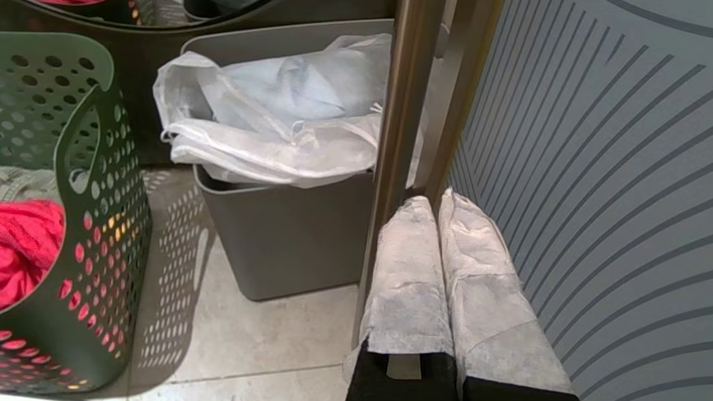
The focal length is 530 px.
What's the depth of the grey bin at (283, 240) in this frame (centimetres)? Around 66.5cm.
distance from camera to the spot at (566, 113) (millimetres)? Around 282mm.
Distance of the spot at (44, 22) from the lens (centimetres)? Around 69.6cm.
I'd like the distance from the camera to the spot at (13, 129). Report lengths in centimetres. Around 76.7cm.
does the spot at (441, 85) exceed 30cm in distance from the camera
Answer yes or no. Yes.
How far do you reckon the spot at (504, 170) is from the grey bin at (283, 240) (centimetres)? Around 36.2cm.
